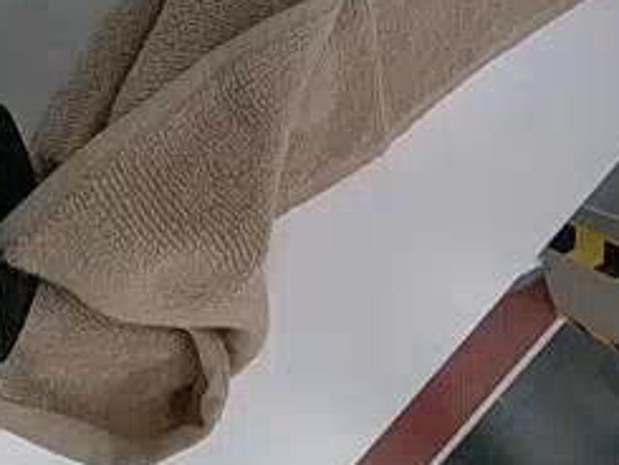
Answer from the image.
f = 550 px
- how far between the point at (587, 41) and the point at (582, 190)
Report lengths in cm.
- 13.7cm.
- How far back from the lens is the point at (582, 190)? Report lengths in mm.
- 512mm.
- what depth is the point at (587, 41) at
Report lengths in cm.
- 42.8cm.
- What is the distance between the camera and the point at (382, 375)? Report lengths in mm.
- 444mm.
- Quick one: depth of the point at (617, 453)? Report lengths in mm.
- 5205mm.
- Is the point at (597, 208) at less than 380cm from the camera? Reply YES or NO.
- YES.
